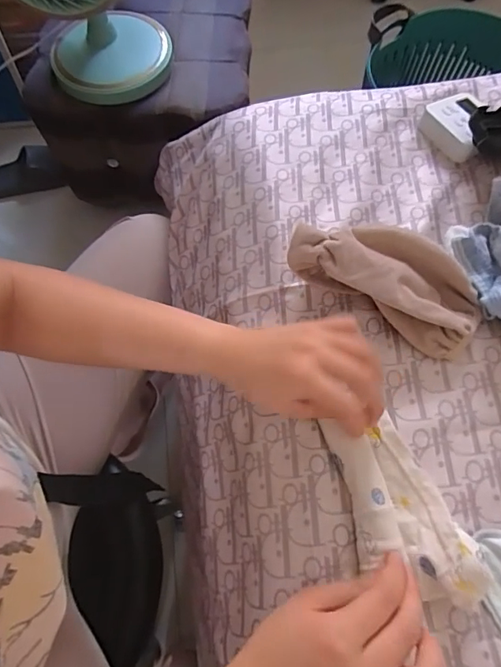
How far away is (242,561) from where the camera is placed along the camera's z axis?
0.421 meters

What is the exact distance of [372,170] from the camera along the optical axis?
19.32 inches

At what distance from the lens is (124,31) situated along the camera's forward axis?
74.0 cm

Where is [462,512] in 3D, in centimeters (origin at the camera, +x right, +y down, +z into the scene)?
(16.6, 13.6, 38.9)

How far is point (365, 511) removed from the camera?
375mm

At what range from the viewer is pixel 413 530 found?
37.8 centimetres

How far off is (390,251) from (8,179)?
100.0 cm

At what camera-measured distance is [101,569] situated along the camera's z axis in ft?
1.938

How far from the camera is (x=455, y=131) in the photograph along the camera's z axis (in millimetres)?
488

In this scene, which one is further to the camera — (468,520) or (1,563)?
(468,520)

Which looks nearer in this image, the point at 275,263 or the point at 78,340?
the point at 78,340

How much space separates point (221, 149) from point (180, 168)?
0.081 metres

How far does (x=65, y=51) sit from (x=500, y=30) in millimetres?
901

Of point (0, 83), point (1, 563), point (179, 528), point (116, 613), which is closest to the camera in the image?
point (1, 563)

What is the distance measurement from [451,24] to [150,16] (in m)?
0.627

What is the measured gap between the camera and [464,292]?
42.3 cm

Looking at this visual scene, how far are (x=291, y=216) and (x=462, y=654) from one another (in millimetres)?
381

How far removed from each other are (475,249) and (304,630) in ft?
1.106

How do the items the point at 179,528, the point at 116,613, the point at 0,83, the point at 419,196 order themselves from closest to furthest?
the point at 419,196
the point at 116,613
the point at 179,528
the point at 0,83

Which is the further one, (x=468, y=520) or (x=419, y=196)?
(x=419, y=196)

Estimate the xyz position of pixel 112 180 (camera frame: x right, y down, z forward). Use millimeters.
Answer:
(-295, -332, 906)

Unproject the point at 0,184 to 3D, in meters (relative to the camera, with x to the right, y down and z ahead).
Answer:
(-0.616, -0.375, 1.036)

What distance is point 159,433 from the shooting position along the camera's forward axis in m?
0.869
